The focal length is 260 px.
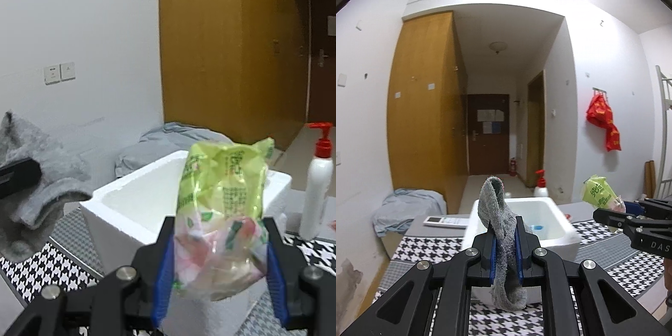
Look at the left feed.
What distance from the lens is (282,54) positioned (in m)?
1.96

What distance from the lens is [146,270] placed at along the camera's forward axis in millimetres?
85

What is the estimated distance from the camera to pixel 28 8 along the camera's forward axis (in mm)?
883

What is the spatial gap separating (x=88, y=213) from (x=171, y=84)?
5.052 feet

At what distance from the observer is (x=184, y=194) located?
0.11 m

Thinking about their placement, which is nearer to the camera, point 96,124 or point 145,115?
point 96,124

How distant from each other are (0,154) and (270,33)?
76.87 inches

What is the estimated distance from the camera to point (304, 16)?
2553 mm

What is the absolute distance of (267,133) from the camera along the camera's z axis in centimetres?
193.3

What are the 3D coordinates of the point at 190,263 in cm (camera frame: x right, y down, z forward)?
(0.8, 3.7, 9.7)

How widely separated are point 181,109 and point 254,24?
0.73 meters

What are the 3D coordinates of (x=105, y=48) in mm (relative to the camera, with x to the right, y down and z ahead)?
(-363, -636, 1288)

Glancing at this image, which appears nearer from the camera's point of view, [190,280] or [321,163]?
[190,280]

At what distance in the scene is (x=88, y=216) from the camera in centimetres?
26.6

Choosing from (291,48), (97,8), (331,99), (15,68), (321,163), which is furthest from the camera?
(331,99)

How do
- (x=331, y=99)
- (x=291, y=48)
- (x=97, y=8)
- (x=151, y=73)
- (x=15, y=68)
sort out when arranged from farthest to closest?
1. (x=331, y=99)
2. (x=291, y=48)
3. (x=151, y=73)
4. (x=97, y=8)
5. (x=15, y=68)

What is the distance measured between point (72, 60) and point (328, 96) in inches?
134.57

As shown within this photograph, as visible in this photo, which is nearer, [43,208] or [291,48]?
[43,208]

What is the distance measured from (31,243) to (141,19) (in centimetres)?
157.3

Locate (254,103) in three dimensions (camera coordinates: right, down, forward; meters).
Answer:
(0.561, -0.424, 1.602)

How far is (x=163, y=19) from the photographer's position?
1508 mm

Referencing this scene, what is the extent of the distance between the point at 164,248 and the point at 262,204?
4.4 cm

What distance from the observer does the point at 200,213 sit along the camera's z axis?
100 millimetres
